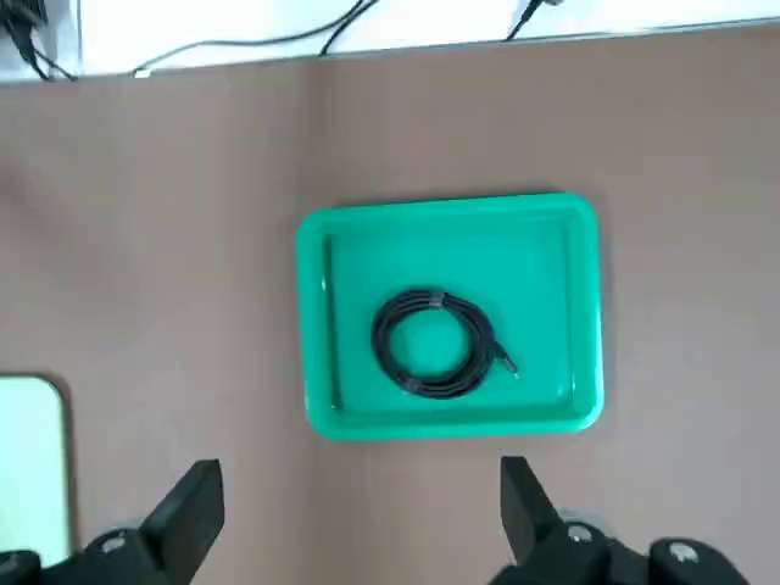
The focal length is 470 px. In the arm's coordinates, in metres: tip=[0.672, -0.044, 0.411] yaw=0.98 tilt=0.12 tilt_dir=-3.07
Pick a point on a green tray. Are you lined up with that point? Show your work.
Green tray: at (518, 256)
Where the gripper would land: (411, 333)
Offset right in the picture ≈ 0.125 m
Offset up in the picture ≈ 0.089 m
Picture right, in the arm's axes = (cos(yaw), sin(yaw)) = (cos(0.98), sin(0.98)) = (0.557, 0.830)
Picture up, in the arm's axes = (-sin(yaw), cos(yaw)) = (-0.830, 0.557)
Move = offset right × picture right + offset up × picture up = 0.125 × (0.557, 0.830) + 0.089 × (-0.830, 0.557) = (-0.004, 0.153) m
Goal = tip + move = (0.672, -0.044) + (-0.004, 0.153) = (0.668, 0.109) m
Distance to move = √((-0.004)² + 0.153²) = 0.153 m
Lined up (within 0.02 m)? 0.153 ≥ 0.02, so no
